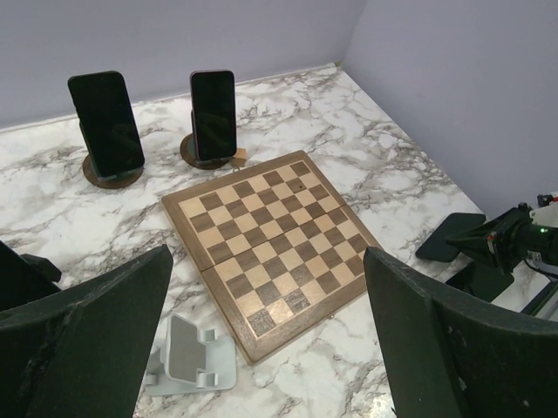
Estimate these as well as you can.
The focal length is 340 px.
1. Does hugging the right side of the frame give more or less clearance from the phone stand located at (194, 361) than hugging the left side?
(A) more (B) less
(A) more
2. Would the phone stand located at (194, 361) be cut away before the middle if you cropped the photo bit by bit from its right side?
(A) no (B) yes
(A) no
